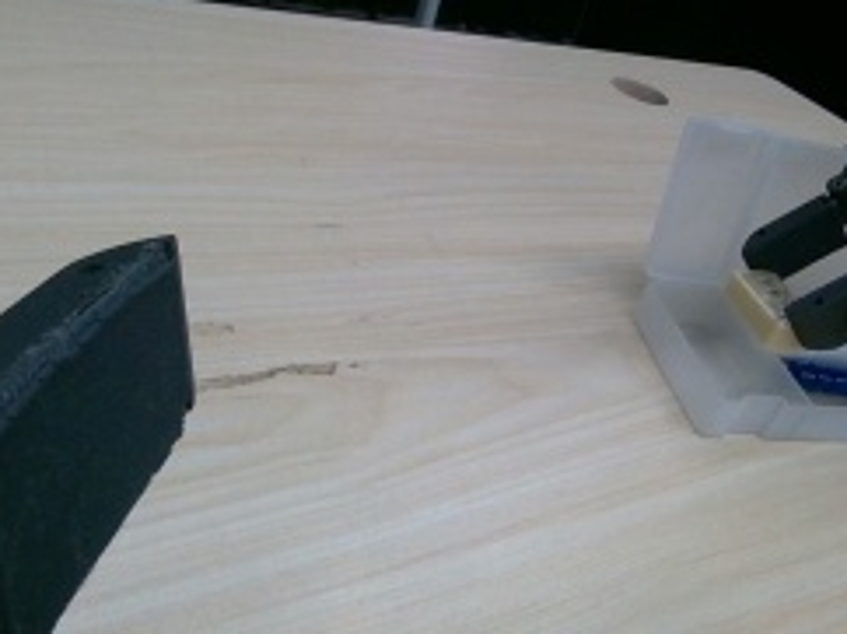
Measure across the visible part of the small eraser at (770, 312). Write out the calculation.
Physical size ≈ 3.5 cm
Opposite edges: (745, 272), (795, 352)
Size in pixels = √((795 − 745)² + (352 − 272)²) = 94 px
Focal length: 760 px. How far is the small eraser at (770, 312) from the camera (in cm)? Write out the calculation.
Depth = focal length × physical size / size in pixels = 760 × 3.5 / 94 = 28.3 cm
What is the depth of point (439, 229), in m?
0.352
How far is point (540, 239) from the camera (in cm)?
37.1
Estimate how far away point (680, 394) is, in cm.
29.7
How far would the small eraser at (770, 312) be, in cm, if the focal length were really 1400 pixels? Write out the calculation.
Depth = focal length × physical size / size in pixels = 1400 × 3.5 / 94 = 52.1 cm
